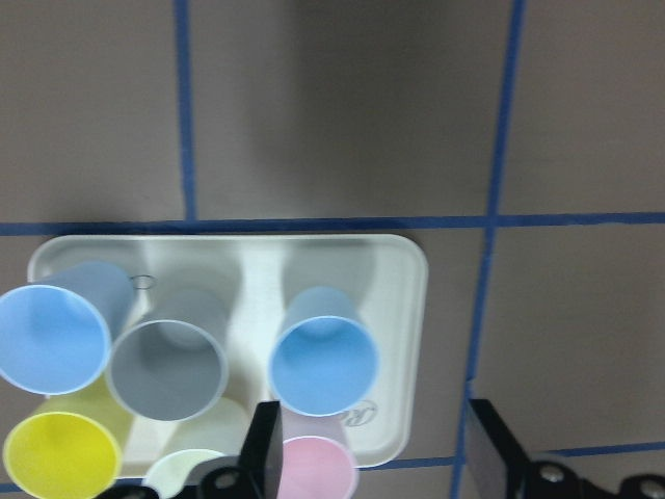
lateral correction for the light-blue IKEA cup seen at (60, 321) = left
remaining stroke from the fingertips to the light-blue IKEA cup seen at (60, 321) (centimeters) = 20
